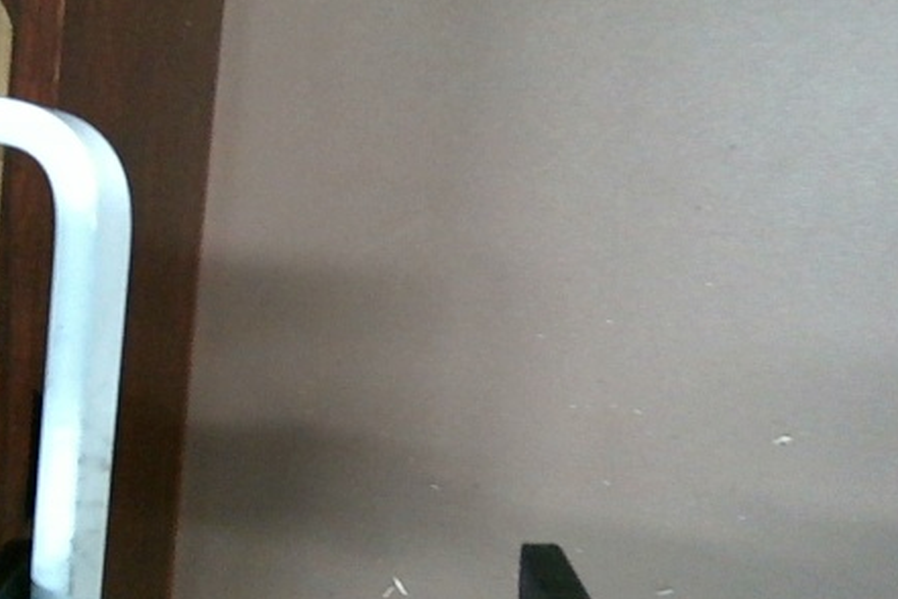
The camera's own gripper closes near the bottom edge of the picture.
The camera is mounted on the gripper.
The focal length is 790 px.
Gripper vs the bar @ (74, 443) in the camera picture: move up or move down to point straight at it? Up
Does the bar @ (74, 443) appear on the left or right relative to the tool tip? Left
